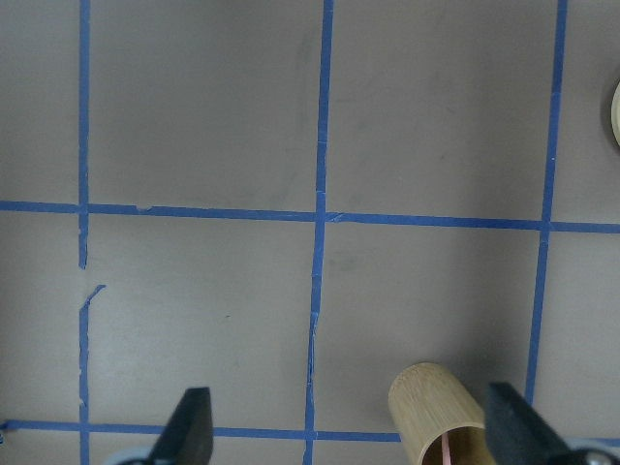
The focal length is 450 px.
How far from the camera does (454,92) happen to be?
45.3 cm

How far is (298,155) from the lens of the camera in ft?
1.501

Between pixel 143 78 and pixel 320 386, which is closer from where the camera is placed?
pixel 143 78

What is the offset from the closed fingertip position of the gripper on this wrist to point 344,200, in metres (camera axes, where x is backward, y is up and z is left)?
(-0.302, 0.091, -0.019)

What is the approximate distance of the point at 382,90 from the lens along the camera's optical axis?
45.2 cm

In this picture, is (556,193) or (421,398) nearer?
(421,398)

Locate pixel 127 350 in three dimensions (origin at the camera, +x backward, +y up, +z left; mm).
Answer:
(-475, -128, 200)

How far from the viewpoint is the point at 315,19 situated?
445 mm

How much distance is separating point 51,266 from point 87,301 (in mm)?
52

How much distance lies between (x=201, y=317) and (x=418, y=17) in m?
0.378

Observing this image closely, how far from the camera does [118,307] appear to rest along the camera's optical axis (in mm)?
471

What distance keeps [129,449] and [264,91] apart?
40.8 cm

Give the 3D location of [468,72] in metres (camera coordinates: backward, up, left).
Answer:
(-0.451, 0.159, -0.154)

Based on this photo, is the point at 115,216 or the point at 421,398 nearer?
the point at 421,398

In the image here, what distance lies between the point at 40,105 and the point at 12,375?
28.8 cm

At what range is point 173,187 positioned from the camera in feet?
1.508

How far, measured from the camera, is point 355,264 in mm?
468

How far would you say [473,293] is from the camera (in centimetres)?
47.2

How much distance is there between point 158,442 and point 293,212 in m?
0.358

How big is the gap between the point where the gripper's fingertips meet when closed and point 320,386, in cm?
33.8

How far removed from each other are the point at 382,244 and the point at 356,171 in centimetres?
8.0

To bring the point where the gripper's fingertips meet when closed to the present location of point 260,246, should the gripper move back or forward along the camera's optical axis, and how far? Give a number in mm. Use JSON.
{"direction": "forward", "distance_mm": 306}

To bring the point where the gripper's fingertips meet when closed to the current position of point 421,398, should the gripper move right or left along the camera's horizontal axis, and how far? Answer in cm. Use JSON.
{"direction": "right", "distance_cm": 8.7}

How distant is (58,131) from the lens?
0.454 m

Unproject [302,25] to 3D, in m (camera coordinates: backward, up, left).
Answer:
(-0.446, 0.203, 0.013)
